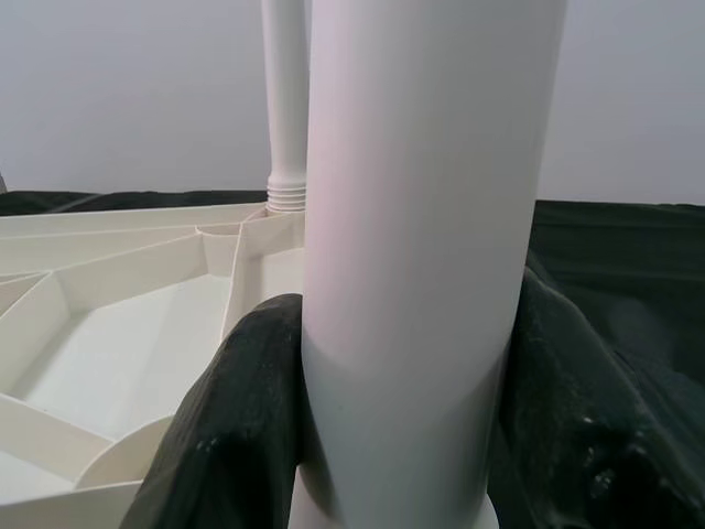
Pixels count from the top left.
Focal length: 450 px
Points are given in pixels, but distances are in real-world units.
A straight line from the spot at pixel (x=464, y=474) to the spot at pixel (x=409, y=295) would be 34 millimeters long.
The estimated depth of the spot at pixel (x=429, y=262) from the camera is 61 millimeters.
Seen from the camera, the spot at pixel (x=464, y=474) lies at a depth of 73 millimeters.
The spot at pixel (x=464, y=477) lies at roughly 74 millimeters from the camera.
